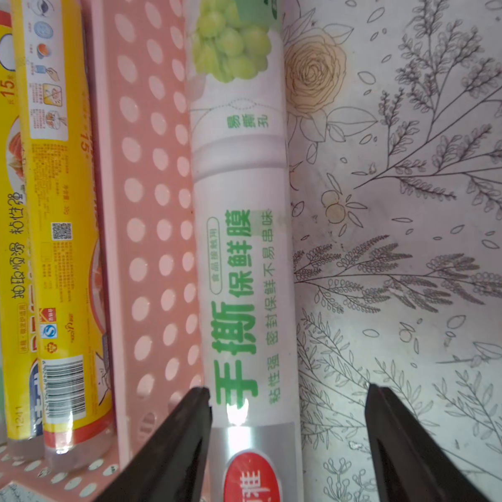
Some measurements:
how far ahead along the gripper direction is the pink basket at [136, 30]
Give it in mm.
Something like 79mm.

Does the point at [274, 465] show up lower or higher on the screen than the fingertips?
The point at [274, 465] is lower in the shot.

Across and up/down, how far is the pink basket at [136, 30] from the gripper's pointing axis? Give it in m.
The gripper should go 0.063m to the left and 0.111m up.

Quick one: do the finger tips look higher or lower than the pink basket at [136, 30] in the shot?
The finger tips are lower in the shot.

